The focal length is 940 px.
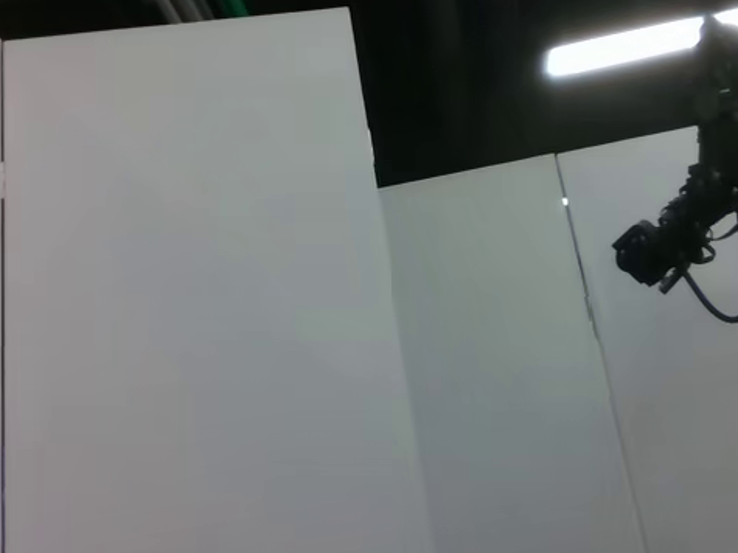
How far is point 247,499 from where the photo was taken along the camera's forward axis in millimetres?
880

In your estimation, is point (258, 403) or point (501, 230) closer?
point (258, 403)

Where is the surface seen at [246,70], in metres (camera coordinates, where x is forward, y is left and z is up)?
(1.070, 0.138, 0.232)

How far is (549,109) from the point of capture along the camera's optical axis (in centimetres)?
482.1

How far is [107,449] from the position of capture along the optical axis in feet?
2.940

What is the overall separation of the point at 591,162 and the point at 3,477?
3.638 feet

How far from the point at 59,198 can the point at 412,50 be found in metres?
3.672

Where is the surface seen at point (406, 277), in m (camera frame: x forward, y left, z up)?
(1.590, -0.063, -0.001)

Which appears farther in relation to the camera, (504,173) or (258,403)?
(504,173)

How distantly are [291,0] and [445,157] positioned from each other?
1.414m

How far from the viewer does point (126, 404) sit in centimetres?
91.4

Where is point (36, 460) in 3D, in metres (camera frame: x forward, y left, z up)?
(0.890, 0.308, -0.171)

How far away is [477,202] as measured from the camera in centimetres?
162.3

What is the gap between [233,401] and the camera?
36.10 inches

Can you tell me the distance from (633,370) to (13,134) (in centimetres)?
97.1

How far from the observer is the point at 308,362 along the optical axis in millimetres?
934

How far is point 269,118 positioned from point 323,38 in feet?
0.409

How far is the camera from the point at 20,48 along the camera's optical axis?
3.534ft

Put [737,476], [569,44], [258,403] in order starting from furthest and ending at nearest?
[569,44], [737,476], [258,403]

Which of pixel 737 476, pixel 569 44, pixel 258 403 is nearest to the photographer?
pixel 258 403

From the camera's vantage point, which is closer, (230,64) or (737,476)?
(230,64)

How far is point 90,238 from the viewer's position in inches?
38.67

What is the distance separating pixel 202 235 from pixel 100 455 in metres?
0.244
